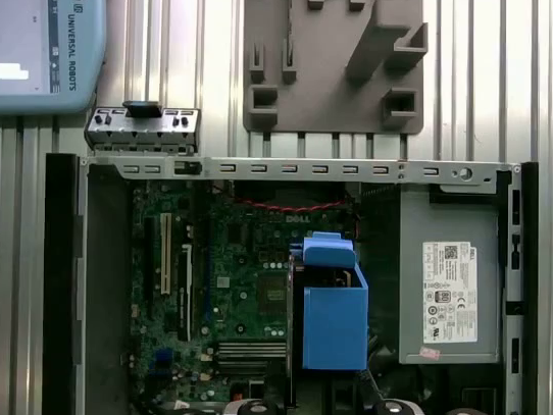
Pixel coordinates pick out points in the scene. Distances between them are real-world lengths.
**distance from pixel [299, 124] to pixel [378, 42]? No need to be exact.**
roughly 13 cm

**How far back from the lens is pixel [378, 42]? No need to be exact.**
roughly 35 cm

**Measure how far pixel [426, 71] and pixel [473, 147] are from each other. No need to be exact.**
roughly 10 cm

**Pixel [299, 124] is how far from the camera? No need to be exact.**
roughly 46 cm

